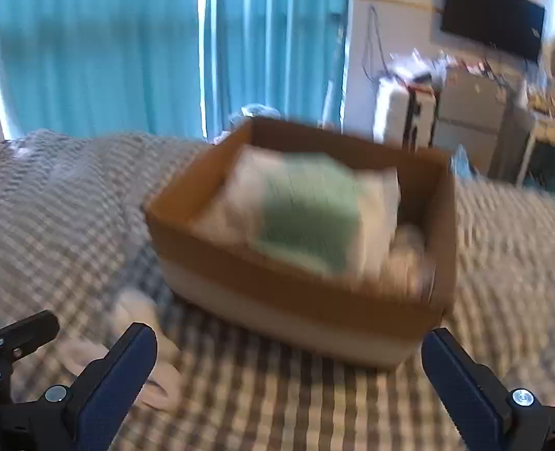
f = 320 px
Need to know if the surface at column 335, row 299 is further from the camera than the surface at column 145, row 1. no
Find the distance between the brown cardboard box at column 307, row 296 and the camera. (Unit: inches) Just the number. 7.4
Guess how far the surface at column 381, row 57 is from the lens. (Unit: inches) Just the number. 65.8
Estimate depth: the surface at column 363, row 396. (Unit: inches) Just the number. 8.4
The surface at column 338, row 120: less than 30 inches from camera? no
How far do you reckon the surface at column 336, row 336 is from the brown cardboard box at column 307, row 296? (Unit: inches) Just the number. 1.6
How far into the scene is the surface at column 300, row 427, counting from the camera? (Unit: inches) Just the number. 7.6
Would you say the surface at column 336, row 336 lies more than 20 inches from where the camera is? no
